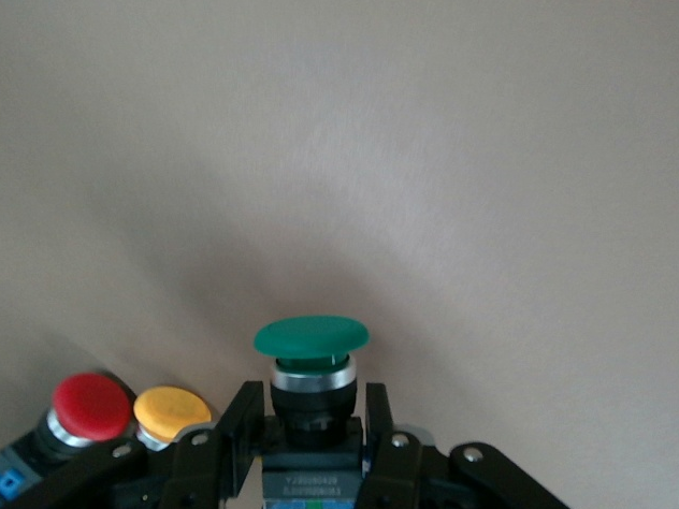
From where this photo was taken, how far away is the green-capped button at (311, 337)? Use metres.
0.139 m from the camera.
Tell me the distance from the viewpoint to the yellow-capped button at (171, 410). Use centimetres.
Approximately 21.2 cm.
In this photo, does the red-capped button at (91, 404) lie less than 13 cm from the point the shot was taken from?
No.
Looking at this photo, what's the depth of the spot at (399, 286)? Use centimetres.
Around 22.7 cm.
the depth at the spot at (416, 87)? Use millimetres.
Approximately 221 mm.
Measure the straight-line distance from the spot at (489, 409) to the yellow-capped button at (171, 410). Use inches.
It's about 6.8 in.
